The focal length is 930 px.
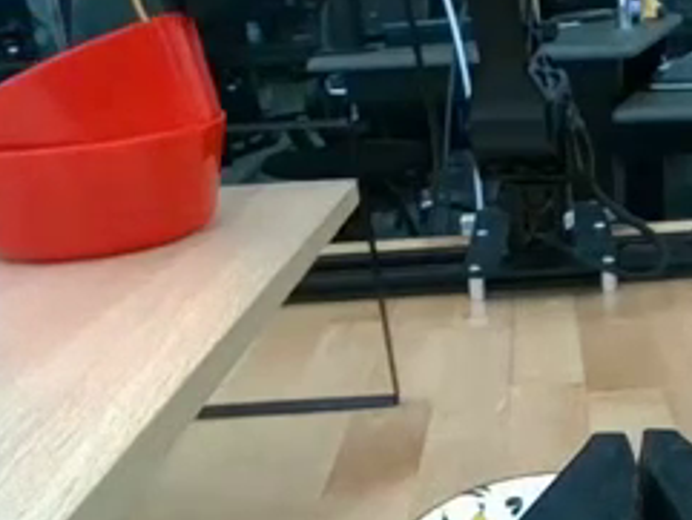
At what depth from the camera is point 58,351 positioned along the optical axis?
0.306m

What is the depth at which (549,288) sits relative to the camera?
75.5cm

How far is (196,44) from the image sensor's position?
0.428m

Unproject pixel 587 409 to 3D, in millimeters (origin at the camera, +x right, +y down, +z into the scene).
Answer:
(144, 89, 540)

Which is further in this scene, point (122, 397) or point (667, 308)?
point (667, 308)

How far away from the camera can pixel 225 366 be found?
29.9cm

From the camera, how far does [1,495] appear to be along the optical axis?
217 mm

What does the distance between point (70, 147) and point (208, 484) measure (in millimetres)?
214

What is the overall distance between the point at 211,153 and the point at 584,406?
263 mm

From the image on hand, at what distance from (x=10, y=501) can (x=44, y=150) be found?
203mm

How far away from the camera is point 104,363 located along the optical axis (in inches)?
11.38

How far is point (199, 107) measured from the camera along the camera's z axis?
1.419ft

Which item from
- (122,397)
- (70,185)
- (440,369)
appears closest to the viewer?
(122,397)

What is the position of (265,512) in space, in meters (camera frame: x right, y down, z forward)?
(-0.039, 0.129, 0.488)

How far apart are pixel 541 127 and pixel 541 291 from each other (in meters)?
0.143

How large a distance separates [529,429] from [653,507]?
46.0cm

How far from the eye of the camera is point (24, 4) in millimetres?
3515

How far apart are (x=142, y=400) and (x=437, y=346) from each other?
1.414 feet

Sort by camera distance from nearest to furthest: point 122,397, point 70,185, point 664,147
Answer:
point 122,397
point 70,185
point 664,147

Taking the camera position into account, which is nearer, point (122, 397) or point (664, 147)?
point (122, 397)

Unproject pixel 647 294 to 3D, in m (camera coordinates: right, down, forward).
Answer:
(0.239, 0.027, 0.710)

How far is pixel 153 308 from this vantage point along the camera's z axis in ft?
1.106
